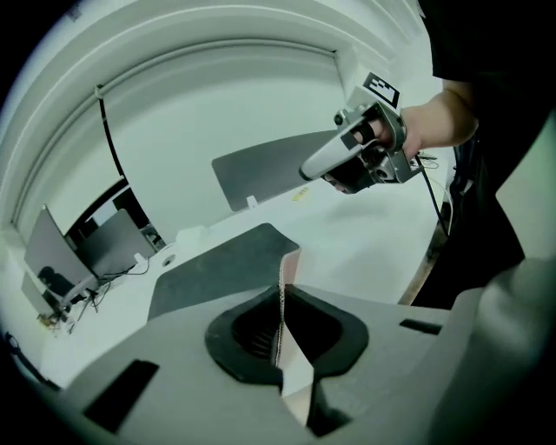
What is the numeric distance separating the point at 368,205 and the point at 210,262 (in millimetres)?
539

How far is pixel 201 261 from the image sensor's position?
367mm

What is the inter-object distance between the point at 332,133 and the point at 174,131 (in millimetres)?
879

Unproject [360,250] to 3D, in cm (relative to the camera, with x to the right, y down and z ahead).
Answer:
(18.4, 6.6, 26.5)

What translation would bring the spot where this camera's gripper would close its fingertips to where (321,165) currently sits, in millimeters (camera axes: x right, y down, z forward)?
(41, -119, 33)

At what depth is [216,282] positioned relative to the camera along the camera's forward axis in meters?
0.285

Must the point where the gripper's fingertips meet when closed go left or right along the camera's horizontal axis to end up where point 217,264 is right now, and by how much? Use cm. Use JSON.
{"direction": "left", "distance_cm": 17.9}

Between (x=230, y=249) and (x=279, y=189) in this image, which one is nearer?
(x=230, y=249)

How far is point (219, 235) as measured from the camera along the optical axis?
1.558 feet

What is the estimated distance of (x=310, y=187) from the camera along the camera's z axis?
2.103ft

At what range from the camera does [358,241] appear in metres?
0.289

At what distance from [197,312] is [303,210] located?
0.431m

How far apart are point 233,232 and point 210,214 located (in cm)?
42.8

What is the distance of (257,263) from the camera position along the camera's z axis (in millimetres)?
309

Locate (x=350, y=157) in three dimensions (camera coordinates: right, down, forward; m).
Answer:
(0.083, -0.075, 0.134)

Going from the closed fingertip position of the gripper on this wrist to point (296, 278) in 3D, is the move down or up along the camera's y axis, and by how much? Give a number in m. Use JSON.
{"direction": "down", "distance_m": 0.063}

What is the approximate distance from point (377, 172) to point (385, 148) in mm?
38

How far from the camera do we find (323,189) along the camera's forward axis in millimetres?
588

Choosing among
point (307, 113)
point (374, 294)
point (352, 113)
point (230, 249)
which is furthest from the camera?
point (307, 113)

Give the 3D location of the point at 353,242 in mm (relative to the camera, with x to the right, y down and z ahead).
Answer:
(178, 52, 290)

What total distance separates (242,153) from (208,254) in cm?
40.4

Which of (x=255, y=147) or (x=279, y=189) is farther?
(x=279, y=189)

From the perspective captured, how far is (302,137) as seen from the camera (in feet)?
1.893

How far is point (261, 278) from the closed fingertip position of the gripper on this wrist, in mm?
183

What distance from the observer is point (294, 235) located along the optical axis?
36.7 cm

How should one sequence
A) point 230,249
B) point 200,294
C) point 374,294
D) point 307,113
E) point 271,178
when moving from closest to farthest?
point 374,294 < point 200,294 < point 230,249 < point 271,178 < point 307,113

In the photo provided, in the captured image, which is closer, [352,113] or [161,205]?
[352,113]
